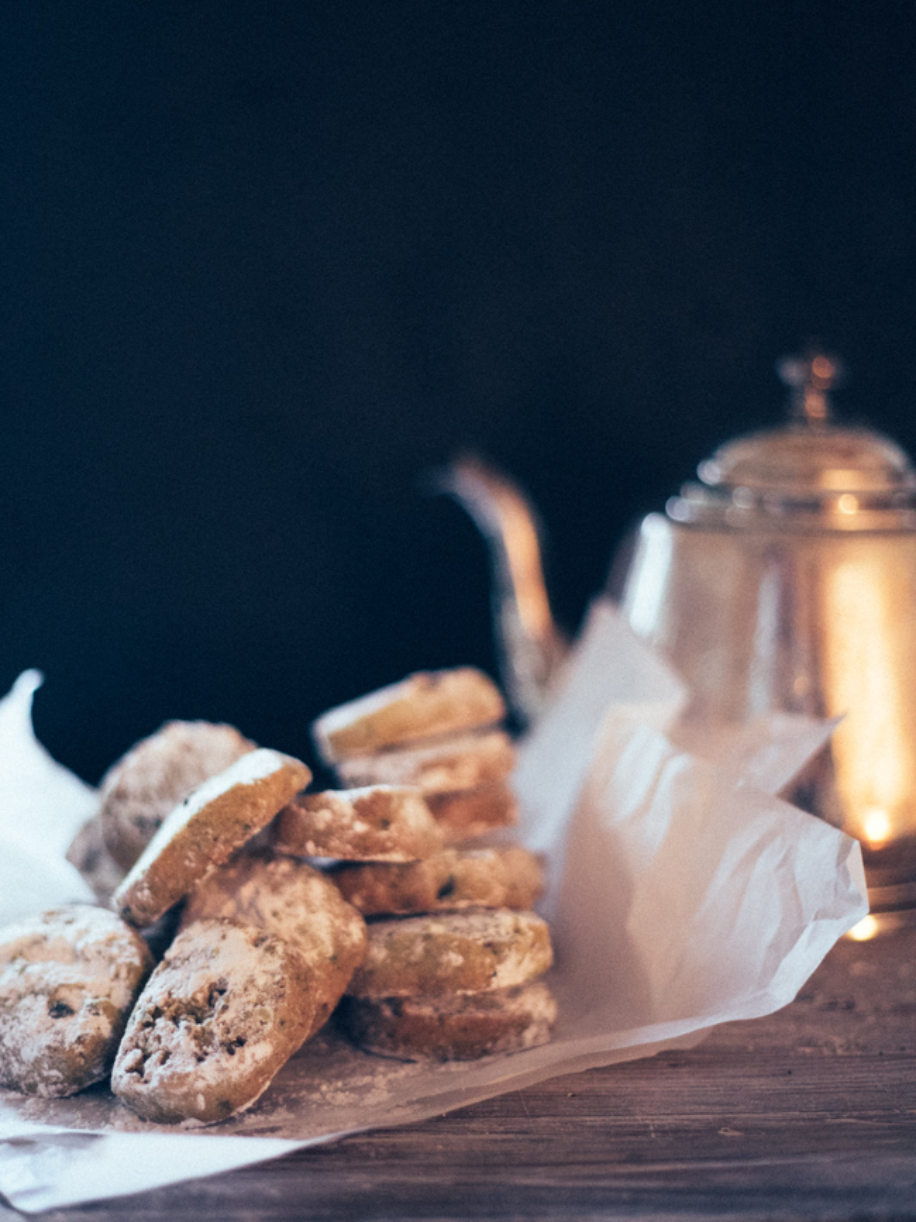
<question>Quick one: the teapot knob finial nearer the lens than the stack of cookies at (x=431, y=871)?</question>
<answer>no</answer>
<question>What's the distance between the biscotti slice at (x=451, y=1022) and the teapot knob finial at (x=811, y=384)? [cm] Digits only.</question>
<answer>21.9</answer>
<question>Check the photo: how much farther is the teapot spout at (x=510, y=581) than the biscotti slice at (x=451, y=1022)? [cm] Digits only.</question>
<answer>17.8</answer>
<question>The teapot spout at (x=510, y=581) and the stack of cookies at (x=431, y=871): distance? [cm] Digits only.</question>
<answer>17.8</answer>
<question>what depth is the surface at (x=644, y=823) at
[cm] Digits only.</question>
<answer>38.6</answer>
<question>the depth at the surface at (x=323, y=227)? [cm] Digits only.</question>
<answer>60.8</answer>
<question>the surface at (x=455, y=787) further from lens than the surface at (x=96, y=488)</question>
<answer>no</answer>
